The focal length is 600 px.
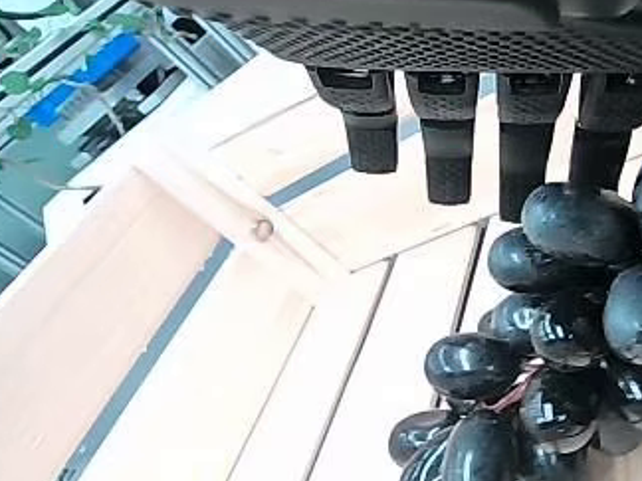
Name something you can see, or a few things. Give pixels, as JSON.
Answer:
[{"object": "grapes", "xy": [575, 349]}]

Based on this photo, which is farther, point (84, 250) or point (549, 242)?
point (84, 250)

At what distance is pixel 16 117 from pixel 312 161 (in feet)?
2.53

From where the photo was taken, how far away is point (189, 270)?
14.15 inches

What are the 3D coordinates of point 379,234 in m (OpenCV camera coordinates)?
(0.034, -0.004, 0.355)

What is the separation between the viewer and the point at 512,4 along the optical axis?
0.06 metres

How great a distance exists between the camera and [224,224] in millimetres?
376

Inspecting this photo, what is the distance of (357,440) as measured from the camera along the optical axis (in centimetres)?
25.3

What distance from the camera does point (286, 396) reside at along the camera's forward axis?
0.33 meters

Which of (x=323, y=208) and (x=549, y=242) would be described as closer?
(x=549, y=242)

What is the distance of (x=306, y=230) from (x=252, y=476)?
139 mm

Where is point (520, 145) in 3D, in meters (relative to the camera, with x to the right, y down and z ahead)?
(0.048, -0.024, 0.141)

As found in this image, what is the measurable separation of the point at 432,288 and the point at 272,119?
12.4cm

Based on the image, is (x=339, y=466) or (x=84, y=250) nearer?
(x=339, y=466)

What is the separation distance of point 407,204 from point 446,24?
0.893 ft

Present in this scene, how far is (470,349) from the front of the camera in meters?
0.16

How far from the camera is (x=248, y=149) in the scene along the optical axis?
350mm

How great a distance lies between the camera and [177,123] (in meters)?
0.36
